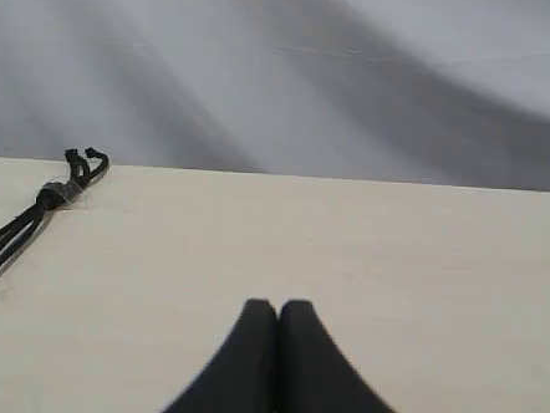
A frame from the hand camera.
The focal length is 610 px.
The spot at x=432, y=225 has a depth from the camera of 0.610 meters.
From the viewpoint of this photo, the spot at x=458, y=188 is 0.688 meters away.
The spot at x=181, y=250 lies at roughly 0.559 meters from the camera.
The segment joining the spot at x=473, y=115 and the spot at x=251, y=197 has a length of 0.434 meters.
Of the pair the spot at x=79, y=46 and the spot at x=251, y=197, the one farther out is the spot at x=79, y=46.
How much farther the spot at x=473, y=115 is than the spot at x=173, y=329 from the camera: 0.467 meters.
